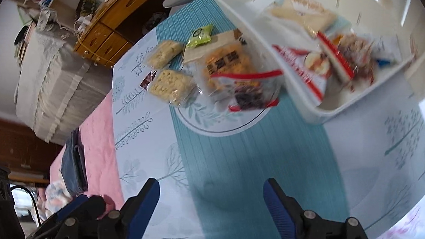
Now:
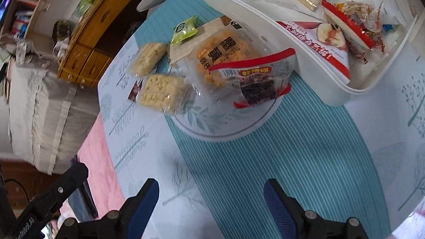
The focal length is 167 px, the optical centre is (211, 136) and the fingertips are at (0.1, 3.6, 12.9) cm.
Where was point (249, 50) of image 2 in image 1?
[249, 65]
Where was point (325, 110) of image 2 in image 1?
[304, 127]
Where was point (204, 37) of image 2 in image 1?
[215, 46]
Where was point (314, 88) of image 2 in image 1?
[296, 106]
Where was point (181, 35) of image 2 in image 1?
[197, 39]
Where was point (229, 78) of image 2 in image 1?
[226, 86]
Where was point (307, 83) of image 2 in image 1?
[292, 100]
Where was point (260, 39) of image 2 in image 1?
[260, 56]
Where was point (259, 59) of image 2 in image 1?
[252, 75]
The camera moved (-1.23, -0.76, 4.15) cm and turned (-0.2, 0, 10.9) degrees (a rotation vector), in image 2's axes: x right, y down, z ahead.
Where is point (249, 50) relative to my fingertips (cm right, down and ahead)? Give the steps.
Match in image 1: (249, 65)
Lens distortion: too large to triangulate
Estimated depth ~ 17.8 cm
Right of the camera ~ 4.6 cm
Down from the camera ~ -10.2 cm
Offset = (right, down, depth) - fingertips = (4.6, -10.2, 17.8) - (0.1, 3.6, 12.9) = (4.5, -13.8, 4.9) cm
If I closed now, would that point be between the fingertips? no
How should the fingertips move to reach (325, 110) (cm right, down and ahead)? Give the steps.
Match in image 1: (304, 127)
Lens distortion: too large to triangulate
Estimated depth ~ 17.0 cm
Right of the camera ~ 14.2 cm
Down from the camera ~ -3.2 cm
Offset = (right, down, depth) - fingertips = (14.2, -3.2, 17.0) - (0.1, 3.6, 12.9) = (14.1, -6.8, 4.1) cm
If I closed now, would that point be between the fingertips? no
